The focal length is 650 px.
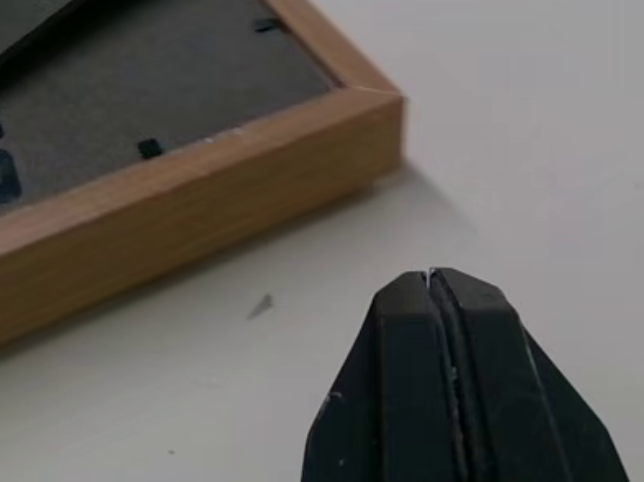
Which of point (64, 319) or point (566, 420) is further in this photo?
point (64, 319)

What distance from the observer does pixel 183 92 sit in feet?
0.487

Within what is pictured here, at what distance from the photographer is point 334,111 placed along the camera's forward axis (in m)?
0.136

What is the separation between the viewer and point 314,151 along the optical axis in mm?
136

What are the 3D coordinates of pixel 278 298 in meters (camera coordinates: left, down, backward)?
(0.008, 0.011, -0.130)

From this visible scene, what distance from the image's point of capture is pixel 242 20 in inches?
6.54

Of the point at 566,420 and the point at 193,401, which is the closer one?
the point at 566,420

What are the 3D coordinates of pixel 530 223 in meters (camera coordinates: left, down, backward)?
(-0.046, -0.004, -0.138)

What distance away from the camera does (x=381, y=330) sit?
0.240 ft

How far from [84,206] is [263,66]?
0.055m

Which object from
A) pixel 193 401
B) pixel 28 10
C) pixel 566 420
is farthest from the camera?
pixel 28 10

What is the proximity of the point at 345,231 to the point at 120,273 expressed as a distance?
4.7cm

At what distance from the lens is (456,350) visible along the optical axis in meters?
0.070

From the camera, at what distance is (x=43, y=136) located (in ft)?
0.467

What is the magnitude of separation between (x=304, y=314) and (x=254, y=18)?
8.2cm

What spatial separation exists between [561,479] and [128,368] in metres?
0.087

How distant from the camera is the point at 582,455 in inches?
2.44

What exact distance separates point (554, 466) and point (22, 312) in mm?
105

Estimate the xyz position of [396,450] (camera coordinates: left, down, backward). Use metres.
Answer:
(-0.007, 0.020, -0.061)

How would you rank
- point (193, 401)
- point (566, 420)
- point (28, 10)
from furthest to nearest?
point (28, 10) > point (193, 401) > point (566, 420)

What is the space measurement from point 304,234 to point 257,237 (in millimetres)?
10

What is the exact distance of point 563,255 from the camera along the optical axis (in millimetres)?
132
